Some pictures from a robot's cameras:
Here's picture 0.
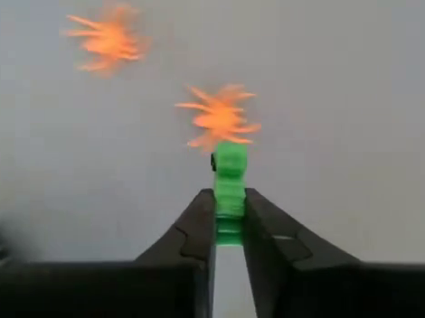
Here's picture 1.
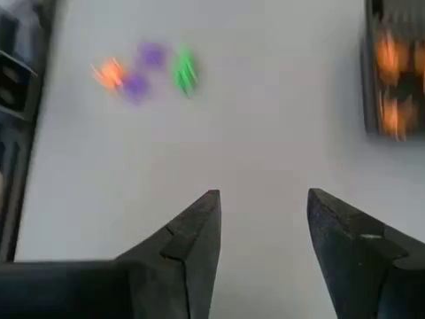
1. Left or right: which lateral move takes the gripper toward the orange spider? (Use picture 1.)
left
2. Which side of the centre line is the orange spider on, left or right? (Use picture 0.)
left
